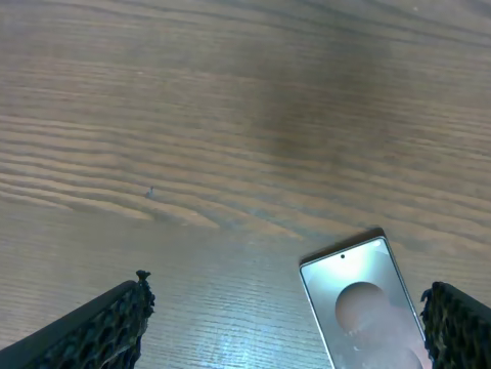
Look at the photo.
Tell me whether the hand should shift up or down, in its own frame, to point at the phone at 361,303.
Down.
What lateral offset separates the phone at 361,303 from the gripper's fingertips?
6 cm to the right.
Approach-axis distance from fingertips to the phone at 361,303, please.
13 cm.
